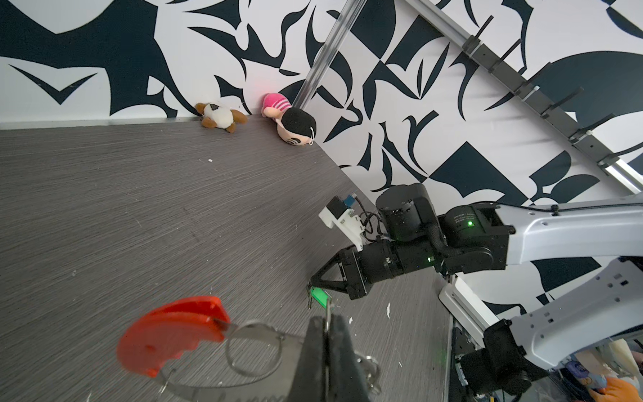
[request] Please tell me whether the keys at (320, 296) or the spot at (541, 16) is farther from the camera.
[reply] The spot at (541, 16).
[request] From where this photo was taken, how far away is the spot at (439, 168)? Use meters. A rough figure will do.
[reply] 0.71 m.
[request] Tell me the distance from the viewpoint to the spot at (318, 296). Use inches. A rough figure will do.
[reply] 17 in.
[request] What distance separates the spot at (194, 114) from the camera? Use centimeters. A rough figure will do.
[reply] 57 cm.
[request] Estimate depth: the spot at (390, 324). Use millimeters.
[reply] 483 mm.
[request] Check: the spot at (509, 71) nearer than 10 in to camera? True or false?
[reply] False.
